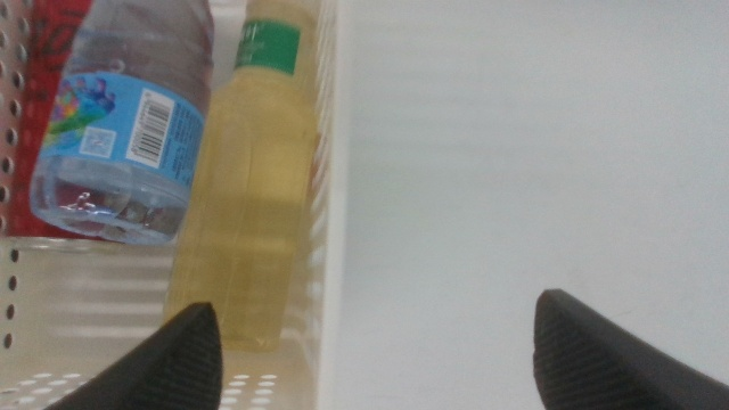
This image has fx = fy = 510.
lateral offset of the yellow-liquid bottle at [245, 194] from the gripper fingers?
Left by 6.1cm
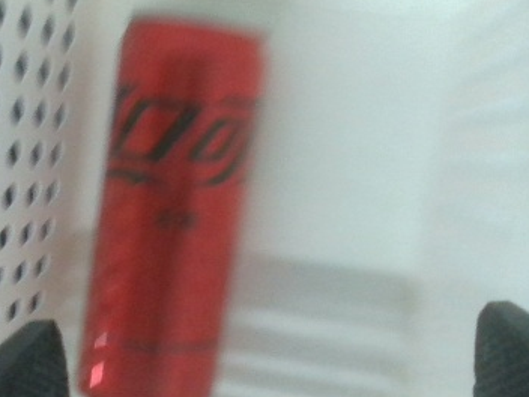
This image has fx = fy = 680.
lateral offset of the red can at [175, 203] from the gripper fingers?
Left by 3.2cm
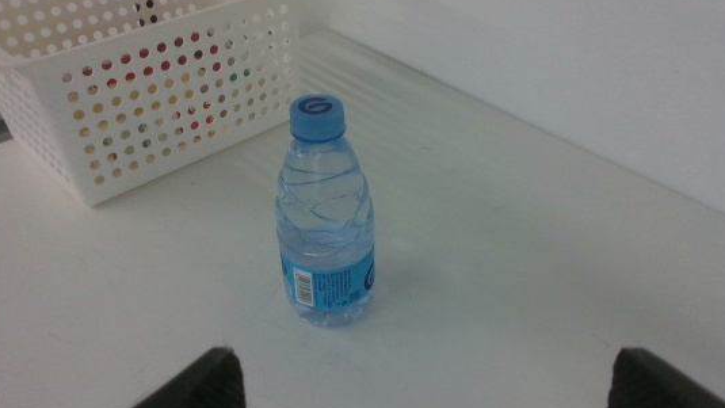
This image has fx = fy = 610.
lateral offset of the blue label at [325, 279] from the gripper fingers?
Left by 5.2cm
